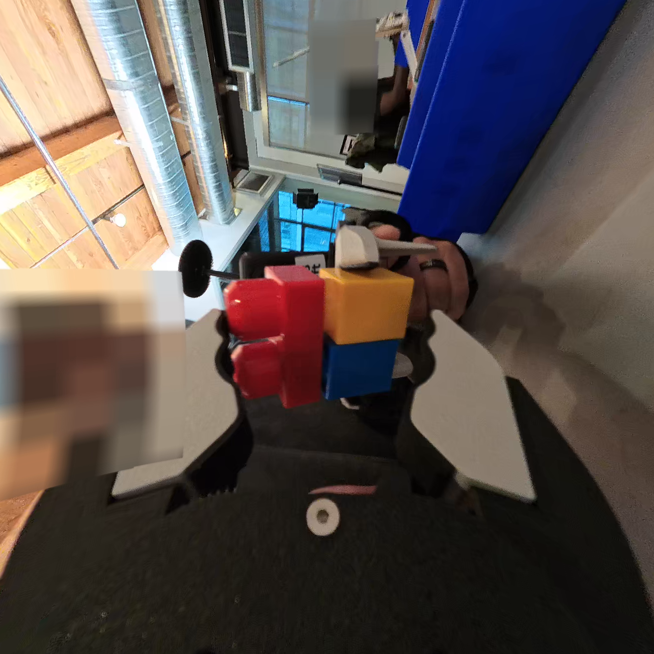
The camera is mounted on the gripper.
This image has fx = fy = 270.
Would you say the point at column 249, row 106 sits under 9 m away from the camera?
yep
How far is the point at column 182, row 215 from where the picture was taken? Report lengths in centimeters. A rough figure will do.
~308 cm
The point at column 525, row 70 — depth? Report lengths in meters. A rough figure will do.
~0.21 m
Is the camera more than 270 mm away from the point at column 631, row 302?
nope
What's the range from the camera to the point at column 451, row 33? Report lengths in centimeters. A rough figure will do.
~33 cm
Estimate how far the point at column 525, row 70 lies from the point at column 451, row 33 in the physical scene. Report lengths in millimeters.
~203 mm
